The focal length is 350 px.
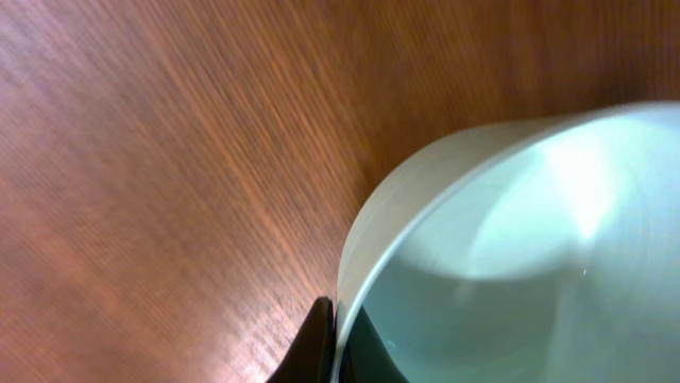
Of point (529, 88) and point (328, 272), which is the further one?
point (328, 272)

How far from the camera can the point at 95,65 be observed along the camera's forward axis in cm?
11.1

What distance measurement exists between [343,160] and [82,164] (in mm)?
93

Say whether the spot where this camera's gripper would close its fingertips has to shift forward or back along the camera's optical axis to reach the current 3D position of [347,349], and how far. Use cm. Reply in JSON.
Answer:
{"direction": "back", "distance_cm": 2.9}

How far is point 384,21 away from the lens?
11.2cm

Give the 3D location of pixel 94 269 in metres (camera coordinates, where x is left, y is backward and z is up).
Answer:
(0.099, -0.136, -0.031)

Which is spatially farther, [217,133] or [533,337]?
[533,337]

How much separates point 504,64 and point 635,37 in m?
0.047

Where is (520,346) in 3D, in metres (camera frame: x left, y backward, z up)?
(-0.076, -0.146, -0.066)

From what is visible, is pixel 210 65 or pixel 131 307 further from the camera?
pixel 131 307

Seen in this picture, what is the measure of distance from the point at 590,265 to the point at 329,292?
0.108 metres

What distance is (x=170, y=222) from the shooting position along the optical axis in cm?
13.1

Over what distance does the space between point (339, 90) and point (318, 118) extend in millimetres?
12

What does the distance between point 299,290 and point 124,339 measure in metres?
0.079

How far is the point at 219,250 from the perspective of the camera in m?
0.137

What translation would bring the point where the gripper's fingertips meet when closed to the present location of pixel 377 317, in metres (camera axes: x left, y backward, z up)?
(-0.015, -0.044, -0.017)

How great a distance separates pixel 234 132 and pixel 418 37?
0.071m

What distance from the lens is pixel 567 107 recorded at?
0.413 ft

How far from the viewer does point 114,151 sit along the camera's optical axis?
121mm

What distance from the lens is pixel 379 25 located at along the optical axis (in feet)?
0.369

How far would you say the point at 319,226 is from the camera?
136mm

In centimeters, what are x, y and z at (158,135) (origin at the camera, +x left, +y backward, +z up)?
(6.4, -12.0, 2.0)

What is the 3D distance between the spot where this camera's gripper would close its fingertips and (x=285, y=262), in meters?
0.051

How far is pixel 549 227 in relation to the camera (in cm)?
13.7

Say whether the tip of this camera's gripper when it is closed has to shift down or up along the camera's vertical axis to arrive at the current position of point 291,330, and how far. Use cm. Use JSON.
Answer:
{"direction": "down", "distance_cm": 2.7}
